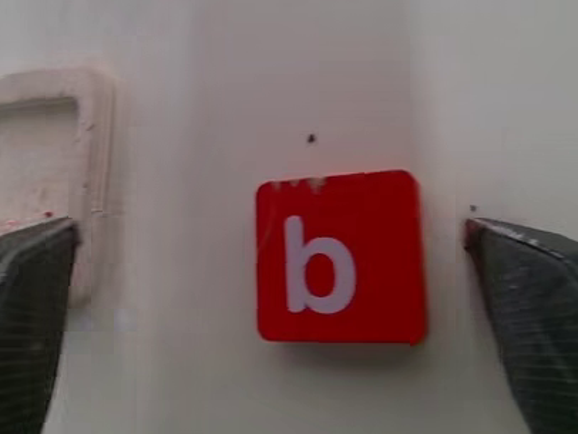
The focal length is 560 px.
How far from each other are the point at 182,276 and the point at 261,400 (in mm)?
30

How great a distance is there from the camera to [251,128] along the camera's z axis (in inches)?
4.73

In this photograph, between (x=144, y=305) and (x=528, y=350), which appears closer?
(x=528, y=350)

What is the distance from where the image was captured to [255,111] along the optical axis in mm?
121

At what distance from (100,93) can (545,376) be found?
0.107 metres

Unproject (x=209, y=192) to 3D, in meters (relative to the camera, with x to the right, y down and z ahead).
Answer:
(-0.017, -0.005, 0.120)

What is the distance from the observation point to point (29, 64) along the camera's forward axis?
0.136m

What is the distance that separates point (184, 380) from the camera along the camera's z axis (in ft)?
0.380

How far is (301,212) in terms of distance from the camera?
105 millimetres

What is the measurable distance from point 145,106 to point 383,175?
5.9 centimetres

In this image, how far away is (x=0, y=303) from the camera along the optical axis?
6.5cm

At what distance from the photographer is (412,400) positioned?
10.3 centimetres

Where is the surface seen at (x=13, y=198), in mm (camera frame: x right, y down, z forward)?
(-68, -4, 131)

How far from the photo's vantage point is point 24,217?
0.130 metres

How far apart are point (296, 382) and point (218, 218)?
37 millimetres

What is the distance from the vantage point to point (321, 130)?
0.116 meters

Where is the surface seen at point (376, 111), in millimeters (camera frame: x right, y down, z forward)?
(17, -21, 114)

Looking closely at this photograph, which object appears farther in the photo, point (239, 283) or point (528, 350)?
point (239, 283)

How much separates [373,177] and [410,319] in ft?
0.083

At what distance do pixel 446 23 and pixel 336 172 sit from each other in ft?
0.119
